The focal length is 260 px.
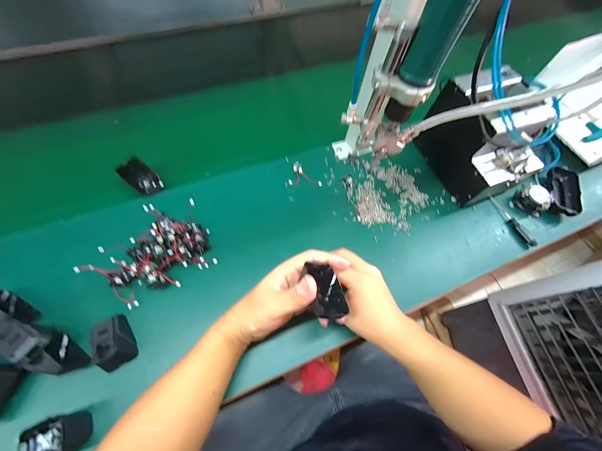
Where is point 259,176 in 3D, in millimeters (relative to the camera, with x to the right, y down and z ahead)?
(-77, -91, 495)

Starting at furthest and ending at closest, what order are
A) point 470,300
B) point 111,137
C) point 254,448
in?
1. point 470,300
2. point 111,137
3. point 254,448

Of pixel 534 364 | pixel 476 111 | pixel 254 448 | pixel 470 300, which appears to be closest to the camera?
pixel 476 111

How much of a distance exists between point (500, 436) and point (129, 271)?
513 millimetres

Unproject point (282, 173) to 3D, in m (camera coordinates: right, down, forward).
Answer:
(-0.034, -0.099, 0.504)

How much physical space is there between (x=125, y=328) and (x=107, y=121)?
2.398 ft

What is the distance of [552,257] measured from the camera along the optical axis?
1255 millimetres

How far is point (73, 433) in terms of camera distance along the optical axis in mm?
302

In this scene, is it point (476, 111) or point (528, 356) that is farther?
point (528, 356)

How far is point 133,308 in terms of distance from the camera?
1.277 ft

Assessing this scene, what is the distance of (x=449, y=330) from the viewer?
1.027 m

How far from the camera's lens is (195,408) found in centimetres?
28.2

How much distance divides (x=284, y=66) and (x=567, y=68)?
2.485 ft

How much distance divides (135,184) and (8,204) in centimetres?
33.8

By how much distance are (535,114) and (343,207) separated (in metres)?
0.337

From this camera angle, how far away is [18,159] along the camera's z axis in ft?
1.999

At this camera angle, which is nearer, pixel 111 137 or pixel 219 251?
pixel 219 251

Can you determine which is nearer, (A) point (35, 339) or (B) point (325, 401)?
(A) point (35, 339)

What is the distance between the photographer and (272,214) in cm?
47.5

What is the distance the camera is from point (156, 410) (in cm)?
27.5

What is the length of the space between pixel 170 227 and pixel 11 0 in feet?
5.530

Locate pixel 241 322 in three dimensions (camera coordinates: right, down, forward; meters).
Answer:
(-0.069, 0.112, 0.306)

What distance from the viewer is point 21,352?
308 millimetres
